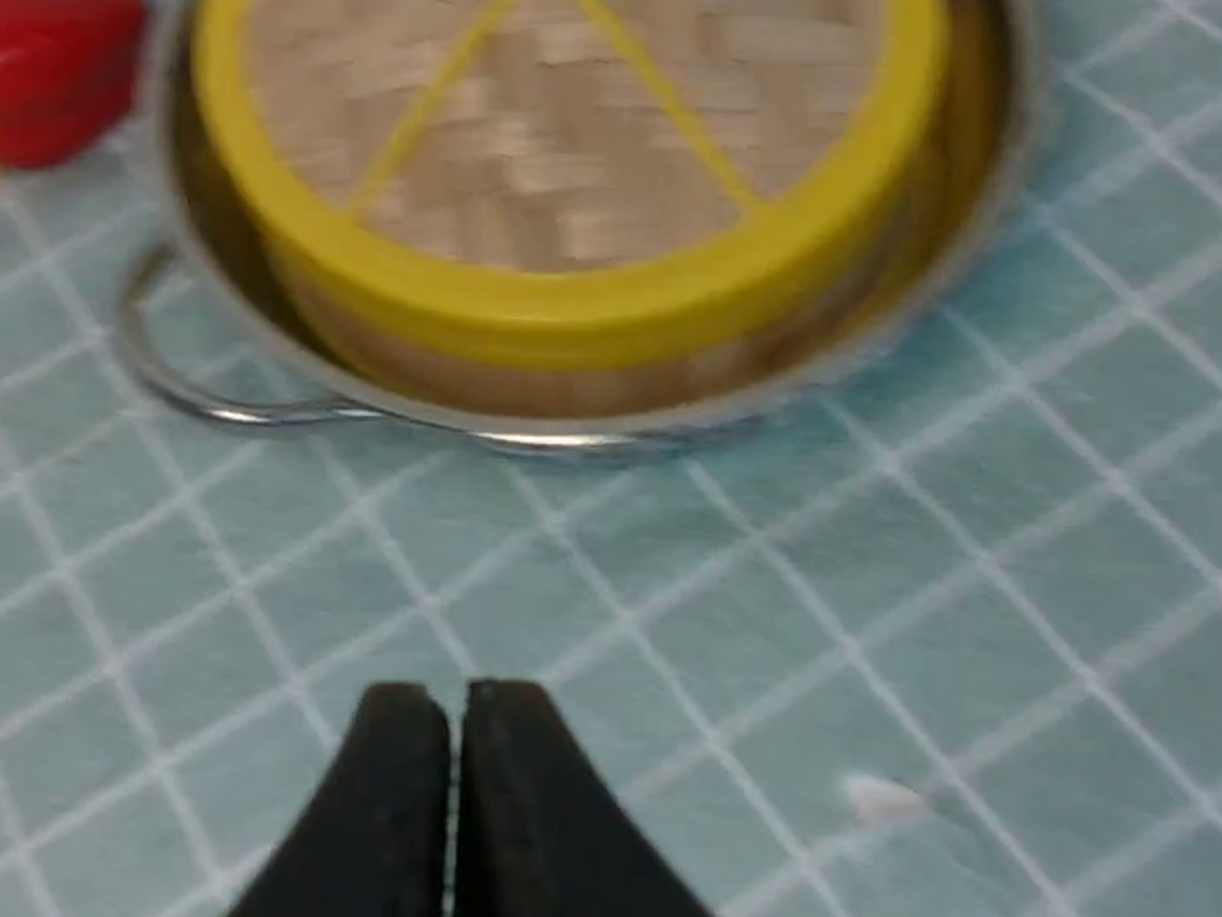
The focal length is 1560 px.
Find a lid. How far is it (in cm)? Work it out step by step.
Pixel: (574, 33)
Endpoints: (198, 62), (940, 62)
Apparent size = 940 − 198 = 742 px
True size ≈ 21.0 cm
Depth = focal length × true size / apparent size = 1560 × 21.0 / 742 = 44.2 cm
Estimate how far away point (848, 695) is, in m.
0.42
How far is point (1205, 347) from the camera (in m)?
0.46
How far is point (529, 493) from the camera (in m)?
0.47
